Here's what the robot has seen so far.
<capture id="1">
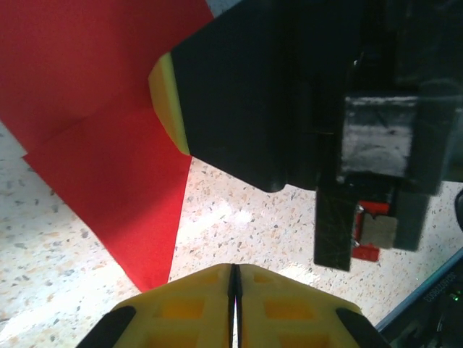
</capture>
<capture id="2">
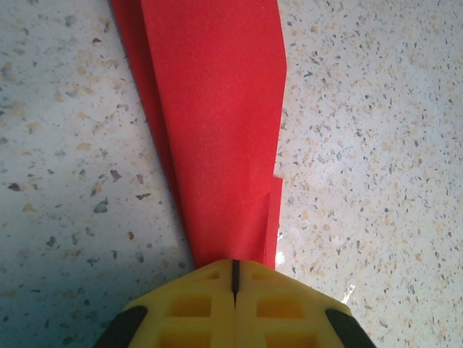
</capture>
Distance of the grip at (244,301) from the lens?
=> 6.5 cm
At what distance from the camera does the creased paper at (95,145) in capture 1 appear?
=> 12.0 cm
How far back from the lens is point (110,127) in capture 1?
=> 12.1 cm
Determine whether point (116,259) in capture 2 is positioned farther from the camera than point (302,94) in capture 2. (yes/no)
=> no
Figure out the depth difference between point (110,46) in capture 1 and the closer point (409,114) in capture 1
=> 7.0 cm
